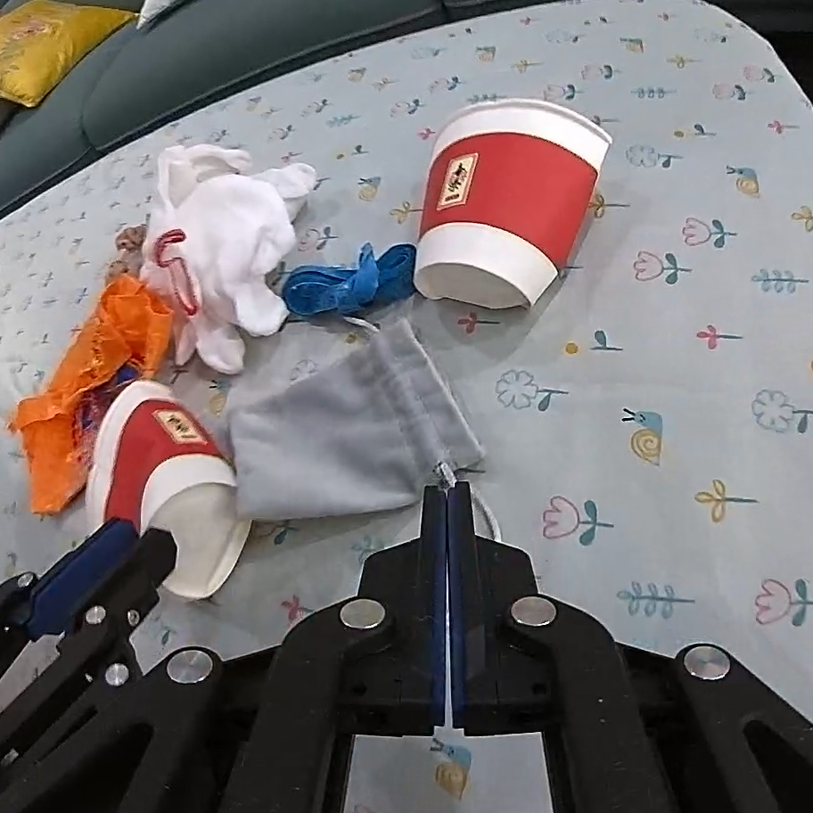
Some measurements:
1. Would a robot that believes the red paper cup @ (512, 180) is further right than the grey pouch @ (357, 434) in this view be mistaken?
no
2. If the robot must leave behind whichever item appears nearer the bottom of the photo, which of the red paper cup or the grey pouch does it take?
the red paper cup
3. A gripper sweeps horizontally across the image from the left edge to the right edge. Which does it pass first, the grey pouch or the red paper cup?
the grey pouch
